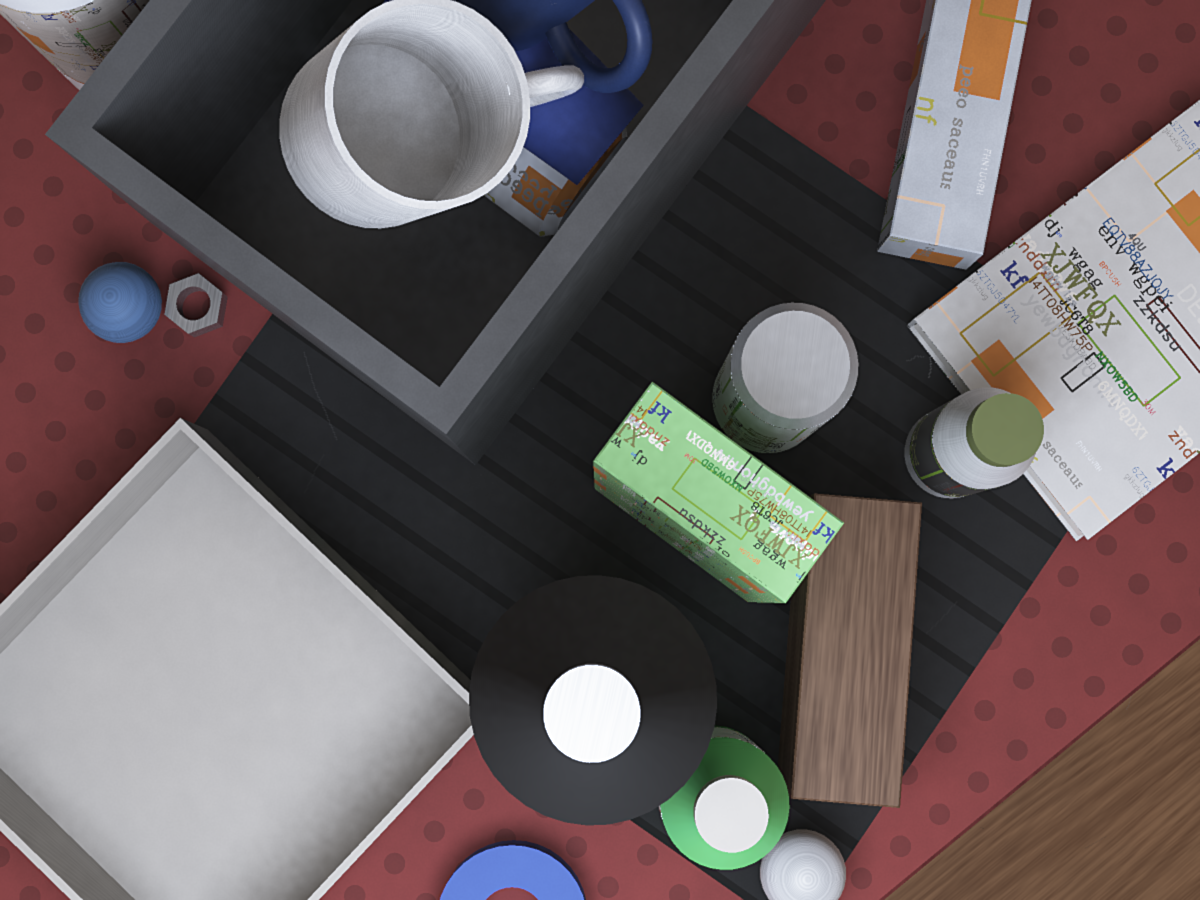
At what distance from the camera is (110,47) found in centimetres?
80.6

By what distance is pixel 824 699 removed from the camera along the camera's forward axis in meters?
0.81

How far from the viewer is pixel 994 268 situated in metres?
0.88

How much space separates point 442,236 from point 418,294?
3.1 cm

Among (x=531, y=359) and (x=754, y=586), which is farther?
(x=531, y=359)

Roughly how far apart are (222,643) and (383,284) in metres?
0.19

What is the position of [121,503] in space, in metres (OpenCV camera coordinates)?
(-0.221, 0.025, 0.850)

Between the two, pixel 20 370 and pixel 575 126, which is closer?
pixel 575 126

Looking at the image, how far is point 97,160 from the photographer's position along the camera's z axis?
0.73m

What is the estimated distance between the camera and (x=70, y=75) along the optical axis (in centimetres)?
85.8

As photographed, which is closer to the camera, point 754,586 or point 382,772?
point 754,586

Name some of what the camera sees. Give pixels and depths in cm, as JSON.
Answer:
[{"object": "mug", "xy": [411, 113], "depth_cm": 77.9}, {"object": "block", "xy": [852, 657], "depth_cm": 81.5}]

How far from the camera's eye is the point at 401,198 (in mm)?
689

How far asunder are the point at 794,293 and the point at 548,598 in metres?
0.30

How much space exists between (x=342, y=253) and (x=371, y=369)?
18.8 cm

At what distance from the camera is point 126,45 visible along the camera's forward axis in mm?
734

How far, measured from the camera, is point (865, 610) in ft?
2.68

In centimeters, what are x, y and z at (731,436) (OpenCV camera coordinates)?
(6.3, -0.6, 87.8)
